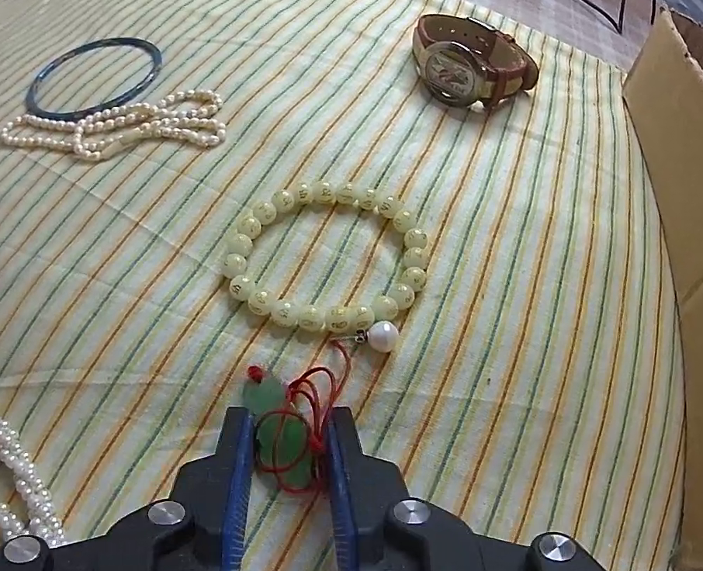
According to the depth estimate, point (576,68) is 239mm from the camera.
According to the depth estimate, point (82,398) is 117mm from the camera.
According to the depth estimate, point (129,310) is 133mm from the camera.
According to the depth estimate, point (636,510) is 118mm from the camera.
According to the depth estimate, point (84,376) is 121mm from the camera.
